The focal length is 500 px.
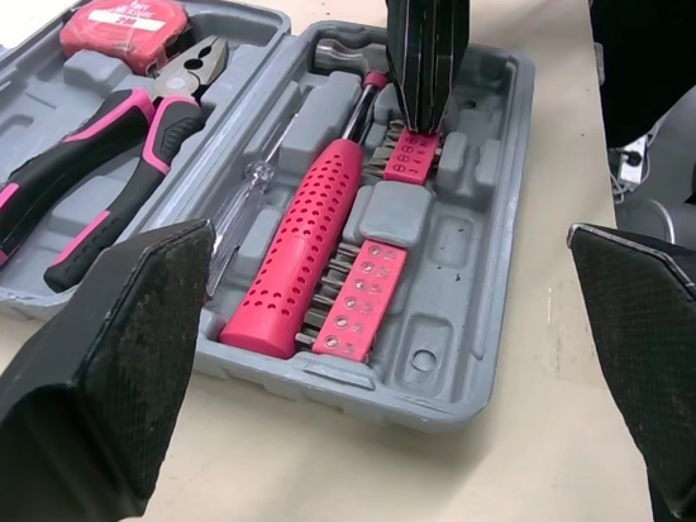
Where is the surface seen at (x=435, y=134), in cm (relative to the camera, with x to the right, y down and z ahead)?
(3.8, -5.5, 21.5)

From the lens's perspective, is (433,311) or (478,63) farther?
(478,63)

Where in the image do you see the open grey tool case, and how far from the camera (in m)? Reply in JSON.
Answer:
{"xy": [452, 234], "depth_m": 0.189}

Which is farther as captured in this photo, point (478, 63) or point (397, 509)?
point (478, 63)

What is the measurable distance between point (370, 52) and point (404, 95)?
6.2 cm

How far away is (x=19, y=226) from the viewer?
187 mm

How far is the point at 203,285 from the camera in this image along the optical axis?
0.094 meters

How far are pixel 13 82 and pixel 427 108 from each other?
202 millimetres

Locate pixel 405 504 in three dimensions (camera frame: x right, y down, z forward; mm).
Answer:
(15, 65, 129)

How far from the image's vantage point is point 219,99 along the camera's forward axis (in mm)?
228

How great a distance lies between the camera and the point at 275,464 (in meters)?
0.138

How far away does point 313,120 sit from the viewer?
0.219 meters

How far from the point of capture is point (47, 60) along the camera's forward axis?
0.258 metres

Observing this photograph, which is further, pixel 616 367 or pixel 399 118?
pixel 399 118

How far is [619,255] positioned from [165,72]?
0.737 ft

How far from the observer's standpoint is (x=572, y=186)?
21.8 cm

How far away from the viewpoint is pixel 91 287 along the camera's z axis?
0.217ft

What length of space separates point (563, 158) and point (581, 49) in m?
0.121
